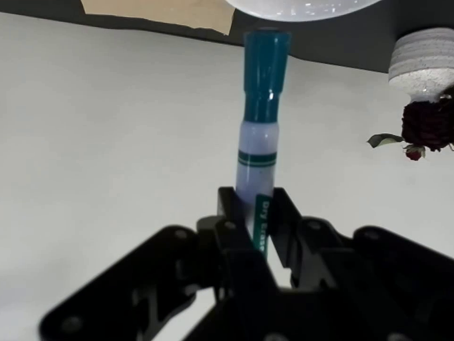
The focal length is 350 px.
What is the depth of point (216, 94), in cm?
51.6
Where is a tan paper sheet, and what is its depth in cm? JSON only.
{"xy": [211, 18], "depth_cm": 38.3}
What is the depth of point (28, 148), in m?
0.48
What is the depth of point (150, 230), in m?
0.54
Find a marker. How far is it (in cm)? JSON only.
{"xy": [266, 43], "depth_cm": 12.9}
